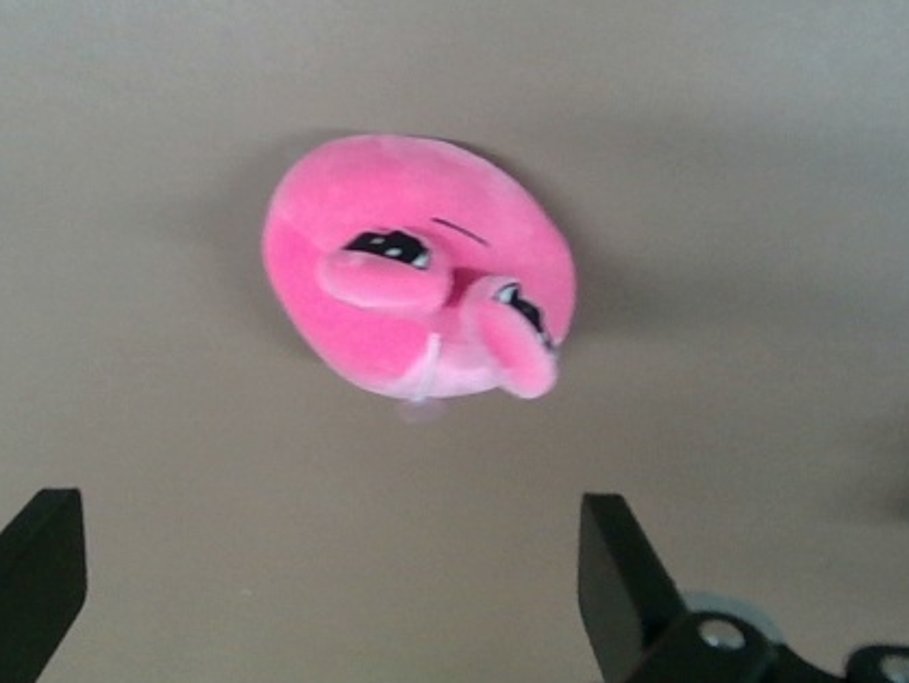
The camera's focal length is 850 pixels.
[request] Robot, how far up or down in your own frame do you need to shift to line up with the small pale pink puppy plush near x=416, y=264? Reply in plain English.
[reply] The small pale pink puppy plush near x=416, y=264 is 1.0 inches up.
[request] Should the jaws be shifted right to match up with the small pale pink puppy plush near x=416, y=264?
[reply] Yes.
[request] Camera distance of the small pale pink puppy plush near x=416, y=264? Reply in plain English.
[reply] Close to 15.6 inches.
